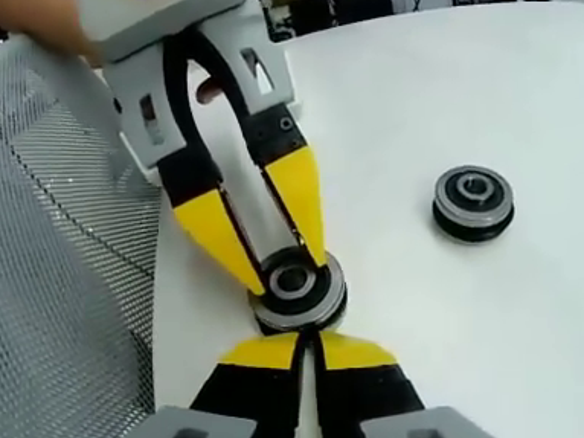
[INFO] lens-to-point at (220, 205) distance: 0.123 m
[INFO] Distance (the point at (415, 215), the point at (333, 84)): 0.206 m
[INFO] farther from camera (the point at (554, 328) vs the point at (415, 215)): The point at (415, 215)
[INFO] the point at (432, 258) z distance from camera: 0.142 m
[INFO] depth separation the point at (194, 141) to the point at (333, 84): 0.185 m
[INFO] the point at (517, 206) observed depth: 0.146 m
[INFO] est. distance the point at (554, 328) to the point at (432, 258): 0.069 m
